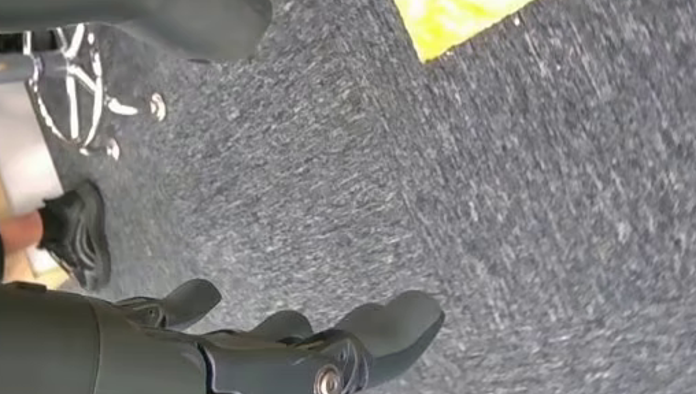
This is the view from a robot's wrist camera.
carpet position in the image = (626, 240)
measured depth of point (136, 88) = 125 centimeters.
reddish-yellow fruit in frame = No.
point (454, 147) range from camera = 77 centimeters.
